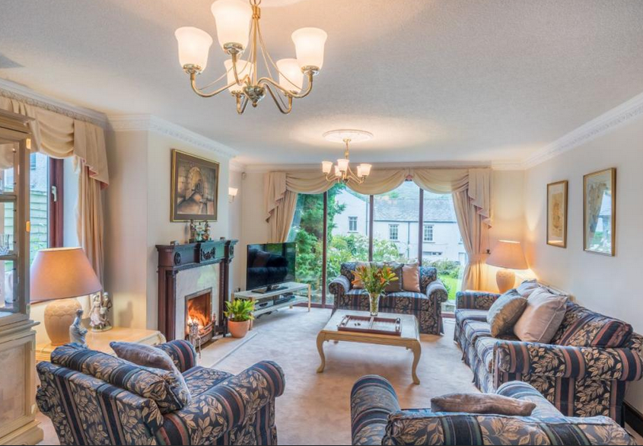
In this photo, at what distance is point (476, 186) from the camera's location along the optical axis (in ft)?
18.2

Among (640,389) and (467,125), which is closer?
(640,389)

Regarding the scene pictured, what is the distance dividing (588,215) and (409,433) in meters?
3.31

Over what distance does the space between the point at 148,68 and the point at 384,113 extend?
191cm

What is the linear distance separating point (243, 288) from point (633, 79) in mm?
5727

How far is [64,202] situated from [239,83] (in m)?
2.95

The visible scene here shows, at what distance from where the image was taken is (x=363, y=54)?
6.73ft

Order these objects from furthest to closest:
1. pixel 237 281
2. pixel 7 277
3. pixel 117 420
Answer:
pixel 237 281 > pixel 7 277 > pixel 117 420

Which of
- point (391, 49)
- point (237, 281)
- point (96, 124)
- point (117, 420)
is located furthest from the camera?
point (237, 281)

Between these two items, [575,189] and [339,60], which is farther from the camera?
[575,189]

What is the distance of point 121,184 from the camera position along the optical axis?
352 centimetres

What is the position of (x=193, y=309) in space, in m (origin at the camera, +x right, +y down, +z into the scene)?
(-1.55, 1.05, 4.30)

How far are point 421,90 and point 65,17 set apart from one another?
218 centimetres

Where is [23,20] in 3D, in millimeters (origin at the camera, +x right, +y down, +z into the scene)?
(-1478, -1005, 1762)

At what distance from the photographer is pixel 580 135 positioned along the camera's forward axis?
11.8 feet

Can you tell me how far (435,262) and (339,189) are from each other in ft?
6.78

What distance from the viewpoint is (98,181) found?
3.40m

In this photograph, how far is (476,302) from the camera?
4.40 meters

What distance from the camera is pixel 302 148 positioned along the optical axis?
4879 mm

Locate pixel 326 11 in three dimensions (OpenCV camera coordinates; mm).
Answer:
(24, -970, 1634)

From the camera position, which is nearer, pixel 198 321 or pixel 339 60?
pixel 339 60

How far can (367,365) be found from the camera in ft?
12.5

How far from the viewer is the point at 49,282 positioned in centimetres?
256
